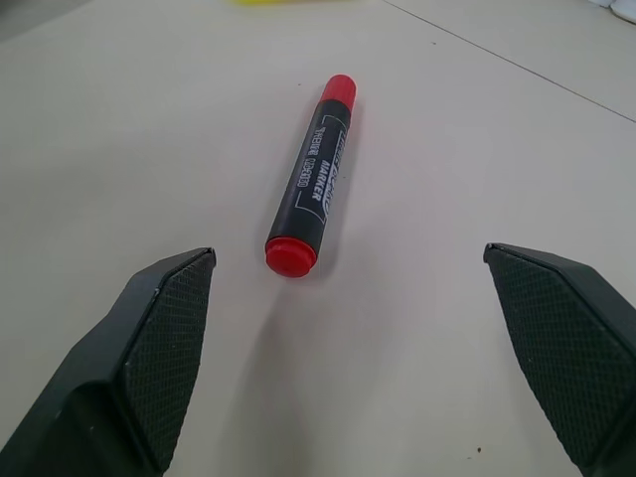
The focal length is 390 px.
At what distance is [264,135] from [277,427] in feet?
0.43

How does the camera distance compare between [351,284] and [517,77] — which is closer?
[351,284]

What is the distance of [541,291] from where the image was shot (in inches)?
3.06

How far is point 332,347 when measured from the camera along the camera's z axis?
13.0 cm

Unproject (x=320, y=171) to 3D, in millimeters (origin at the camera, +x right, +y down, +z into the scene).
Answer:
(3, -26, 152)

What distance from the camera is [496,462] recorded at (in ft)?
0.37

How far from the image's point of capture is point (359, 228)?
0.539 feet

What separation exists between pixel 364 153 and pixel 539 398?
0.14 m

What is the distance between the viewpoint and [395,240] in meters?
0.16

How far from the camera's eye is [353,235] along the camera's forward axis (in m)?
0.16

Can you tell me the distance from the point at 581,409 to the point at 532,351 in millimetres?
16

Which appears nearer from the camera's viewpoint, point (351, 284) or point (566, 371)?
point (566, 371)

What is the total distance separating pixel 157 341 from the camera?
2.62 inches

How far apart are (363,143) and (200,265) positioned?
131mm

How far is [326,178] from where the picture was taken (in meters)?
0.15

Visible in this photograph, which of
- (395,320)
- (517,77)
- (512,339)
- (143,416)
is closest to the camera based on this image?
(143,416)

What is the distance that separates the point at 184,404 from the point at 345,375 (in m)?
0.06

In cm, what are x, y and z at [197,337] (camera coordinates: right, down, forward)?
(-2.6, 2.2, 8.7)

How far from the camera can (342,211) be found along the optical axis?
0.554 feet

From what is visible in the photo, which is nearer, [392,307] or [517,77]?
[392,307]

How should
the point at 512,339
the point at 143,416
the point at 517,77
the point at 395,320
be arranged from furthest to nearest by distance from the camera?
1. the point at 517,77
2. the point at 395,320
3. the point at 512,339
4. the point at 143,416

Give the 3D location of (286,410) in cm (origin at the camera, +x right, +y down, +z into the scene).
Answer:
(-0.8, 5.1, 11.5)

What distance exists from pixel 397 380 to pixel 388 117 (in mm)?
144
